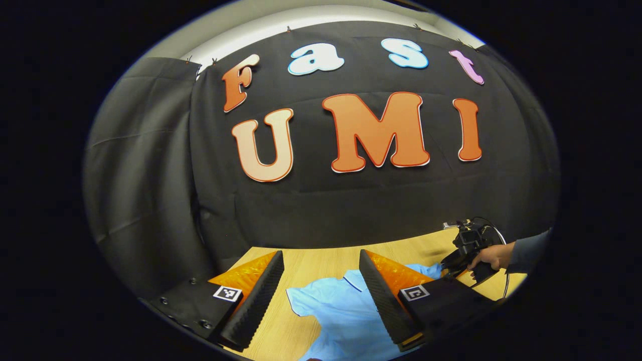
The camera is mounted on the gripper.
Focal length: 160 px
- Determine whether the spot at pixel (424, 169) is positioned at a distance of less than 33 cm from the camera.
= No
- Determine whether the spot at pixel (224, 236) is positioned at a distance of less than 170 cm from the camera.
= Yes
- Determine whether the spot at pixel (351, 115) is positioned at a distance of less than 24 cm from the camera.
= No
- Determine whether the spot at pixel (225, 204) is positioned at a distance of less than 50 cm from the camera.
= No
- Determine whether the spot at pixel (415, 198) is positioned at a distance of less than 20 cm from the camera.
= No
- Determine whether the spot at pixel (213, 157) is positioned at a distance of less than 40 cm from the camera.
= No
